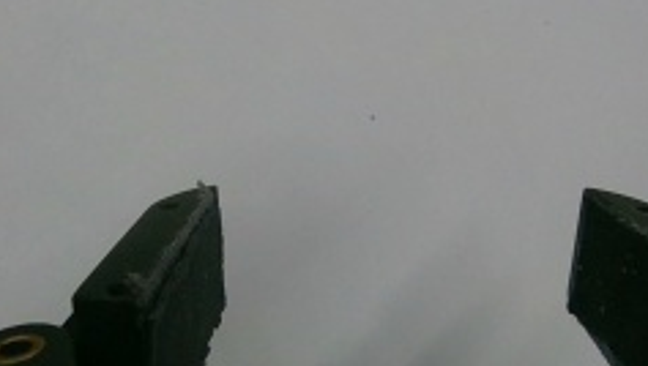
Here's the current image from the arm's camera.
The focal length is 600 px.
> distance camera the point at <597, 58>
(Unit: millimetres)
approx. 231 millimetres
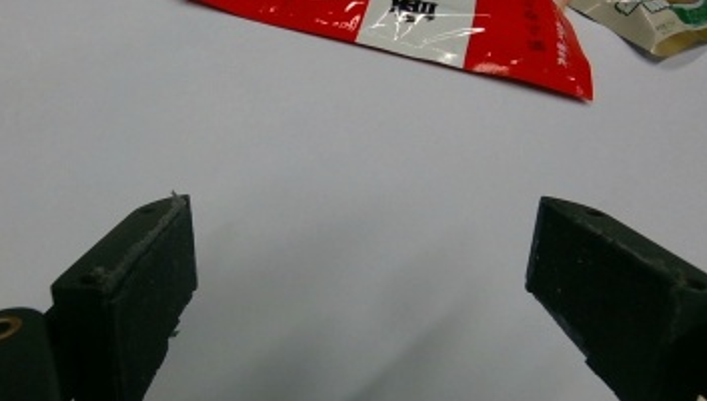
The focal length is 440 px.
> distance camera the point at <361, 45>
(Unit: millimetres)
approx. 235 millimetres
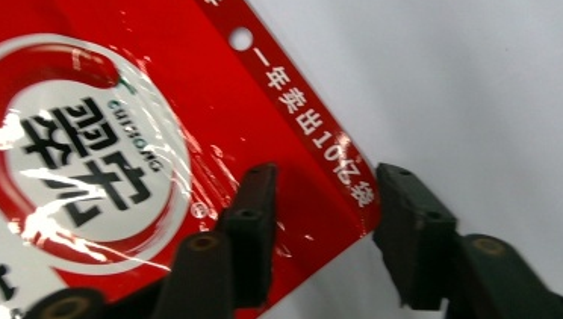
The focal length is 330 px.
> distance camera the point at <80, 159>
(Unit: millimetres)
approx. 91 millimetres
